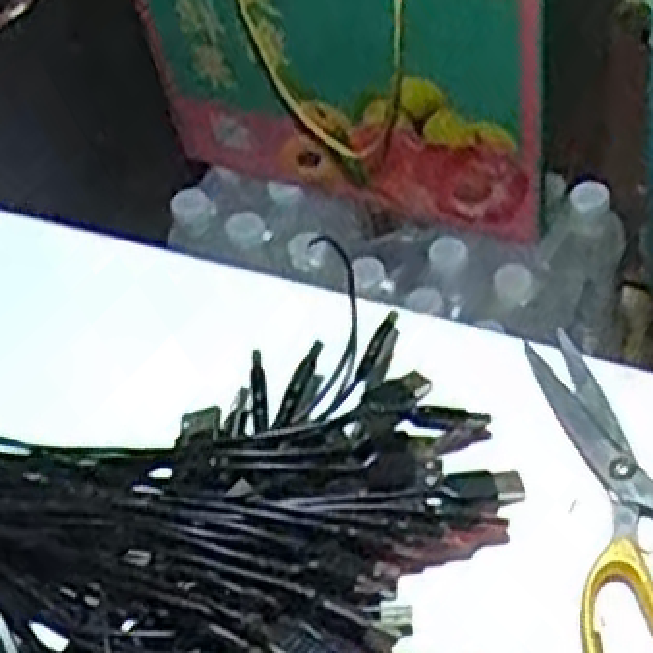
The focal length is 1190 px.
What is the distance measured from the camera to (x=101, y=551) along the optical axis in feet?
1.440

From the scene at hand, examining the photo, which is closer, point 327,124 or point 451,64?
point 451,64

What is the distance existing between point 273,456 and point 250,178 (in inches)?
22.25

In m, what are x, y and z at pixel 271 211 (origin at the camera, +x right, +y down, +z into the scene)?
(-0.045, -0.095, 1.023)

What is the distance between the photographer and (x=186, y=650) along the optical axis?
0.422 metres

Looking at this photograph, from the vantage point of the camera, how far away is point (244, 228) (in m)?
0.994

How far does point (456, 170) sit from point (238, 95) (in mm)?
183

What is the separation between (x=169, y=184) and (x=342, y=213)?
14.6cm

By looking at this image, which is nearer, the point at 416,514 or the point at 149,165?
the point at 416,514

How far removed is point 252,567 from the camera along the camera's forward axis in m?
0.431

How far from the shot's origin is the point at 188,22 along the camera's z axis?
0.924 m

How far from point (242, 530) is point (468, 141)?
1.626ft

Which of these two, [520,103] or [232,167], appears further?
[232,167]

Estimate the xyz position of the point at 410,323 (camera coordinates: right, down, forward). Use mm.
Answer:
(38, -1, 538)

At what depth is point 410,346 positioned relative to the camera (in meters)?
0.532

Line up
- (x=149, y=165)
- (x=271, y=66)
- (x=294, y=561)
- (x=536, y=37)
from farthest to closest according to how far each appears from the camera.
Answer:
1. (x=149, y=165)
2. (x=271, y=66)
3. (x=536, y=37)
4. (x=294, y=561)

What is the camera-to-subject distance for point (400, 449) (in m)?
0.474

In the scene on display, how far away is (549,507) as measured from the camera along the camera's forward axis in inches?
18.21

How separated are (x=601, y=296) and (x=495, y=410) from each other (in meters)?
0.568

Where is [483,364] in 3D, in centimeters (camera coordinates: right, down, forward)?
(6.8, 1.6, 51.1)

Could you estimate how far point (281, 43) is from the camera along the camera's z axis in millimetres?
894

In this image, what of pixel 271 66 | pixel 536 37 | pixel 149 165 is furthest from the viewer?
pixel 149 165

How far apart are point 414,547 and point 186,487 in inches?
3.57
